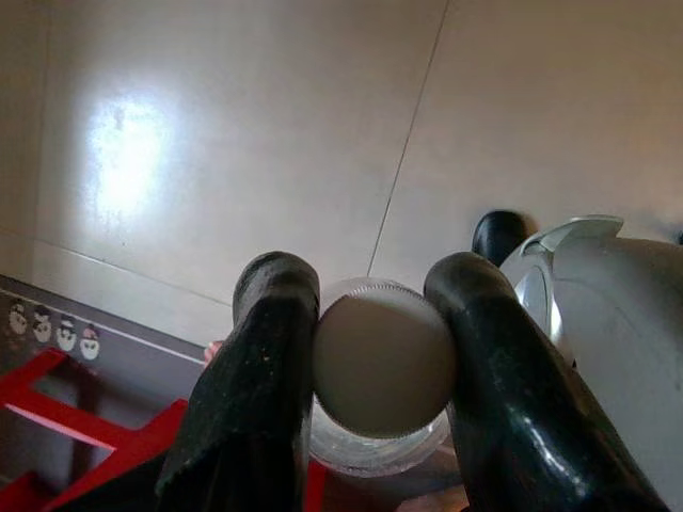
- Quick sanity check: the spot at (353, 236) more than 16in out from the camera?
1: Yes 2: No
- 1
- Quick sanity check: the spot at (96, 430) more than 11in out from the camera?
1: Yes 2: No
- 1
- Quick sanity check: the spot at (93, 222) more than 70in out from the camera?
1: Yes 2: No
- 2
